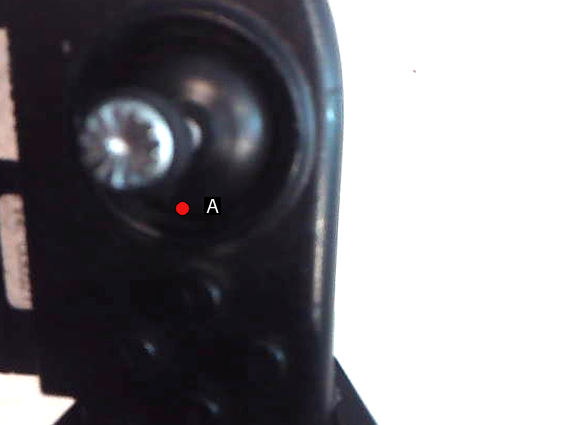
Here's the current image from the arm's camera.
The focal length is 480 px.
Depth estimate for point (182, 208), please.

6.9 cm

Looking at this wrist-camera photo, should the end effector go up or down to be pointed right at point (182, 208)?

up

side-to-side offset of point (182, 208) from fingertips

left by 0.4 cm

